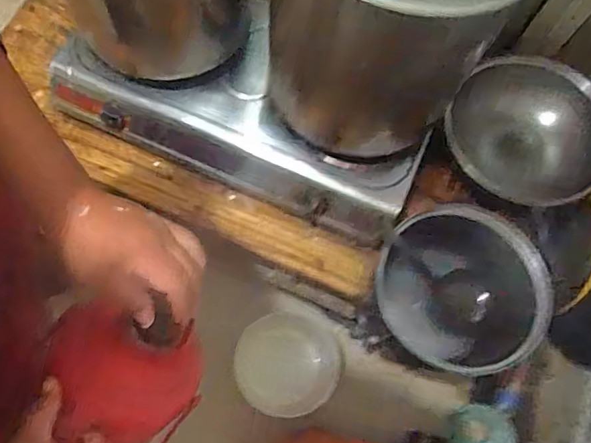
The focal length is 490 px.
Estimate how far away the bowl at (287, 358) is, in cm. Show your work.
Edge pixels: (232, 365), (342, 365)
Real size: about 27.2 cm
Apparent size = 342 - 232 = 110 px
Depth = focal length * real size / apparent size = 490 * 27.2 / 110 = 121.2 cm
